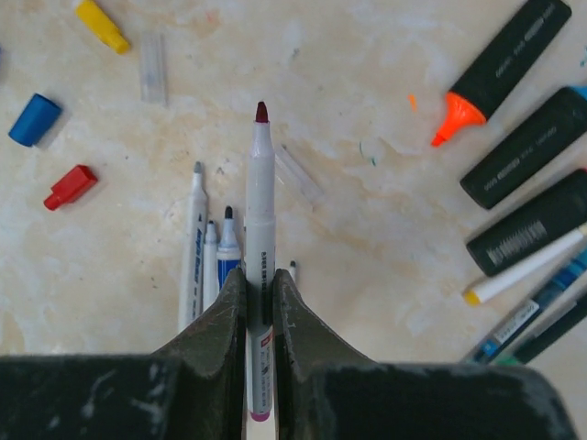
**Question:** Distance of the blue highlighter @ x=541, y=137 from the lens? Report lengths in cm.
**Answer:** The camera is 22.0 cm from the blue highlighter @ x=541, y=137.

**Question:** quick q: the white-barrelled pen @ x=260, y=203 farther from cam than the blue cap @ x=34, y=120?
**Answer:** no

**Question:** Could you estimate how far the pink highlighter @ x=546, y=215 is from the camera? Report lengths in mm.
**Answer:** It's roughly 223 mm from the lens.

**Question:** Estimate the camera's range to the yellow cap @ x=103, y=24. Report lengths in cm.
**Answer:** Roughly 22.8 cm from the viewpoint.

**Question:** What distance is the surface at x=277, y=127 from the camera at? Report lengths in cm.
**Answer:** About 23.9 cm from the camera.

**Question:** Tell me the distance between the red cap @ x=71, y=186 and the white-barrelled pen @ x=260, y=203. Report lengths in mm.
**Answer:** Roughly 176 mm.

